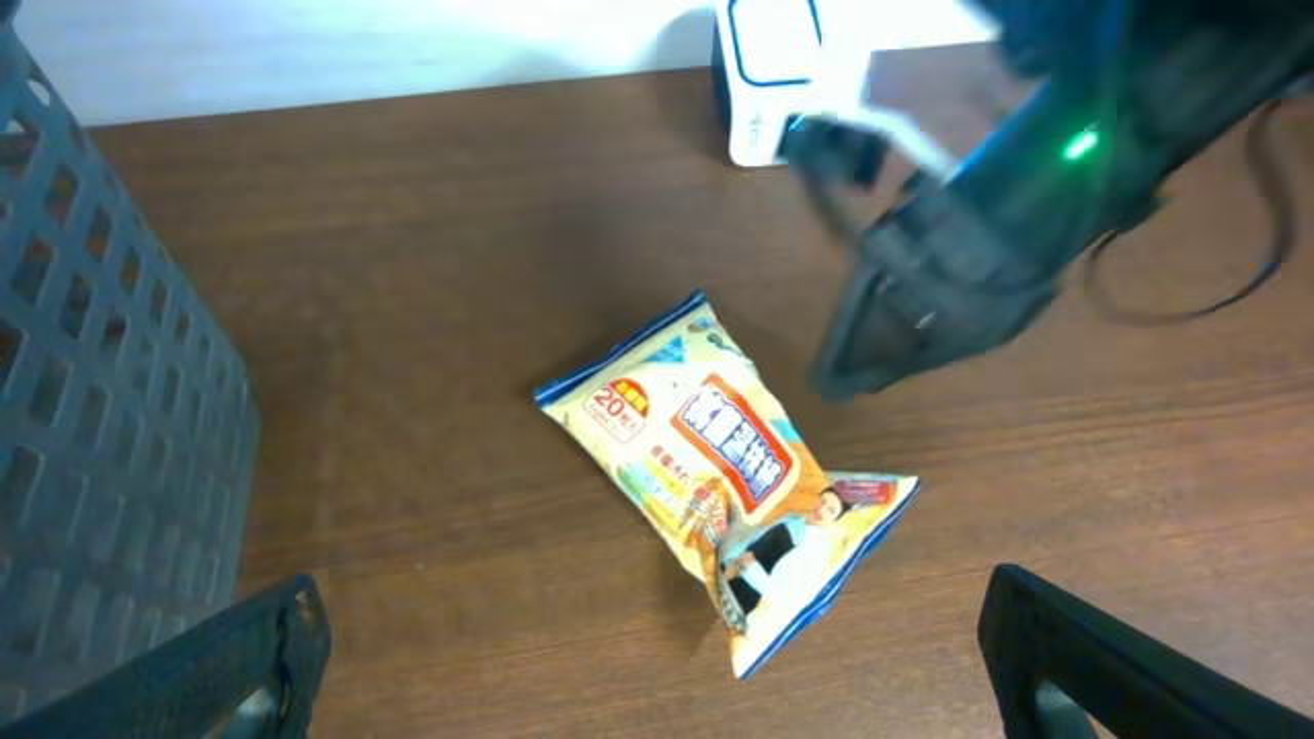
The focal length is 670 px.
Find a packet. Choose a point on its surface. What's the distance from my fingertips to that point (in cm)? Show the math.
Where the fingertips would meet: pixel (651, 607), depth: about 9.5 cm
Packet: pixel (768, 524), depth: about 36.0 cm
Forward = object depth - fingertip depth = 36.0 - 9.5 = 26.5 cm
Right of the fingertips: about 6.1 cm
Down from the fingertips: about 4.9 cm
Distance = sqrt(forward^2 + right^2 + down^2) = sqrt(26.5^2 + 6.1^2 + 4.9^2) = 27.6 cm
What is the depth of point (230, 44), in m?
0.536
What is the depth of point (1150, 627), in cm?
39.2
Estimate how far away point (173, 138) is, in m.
0.560
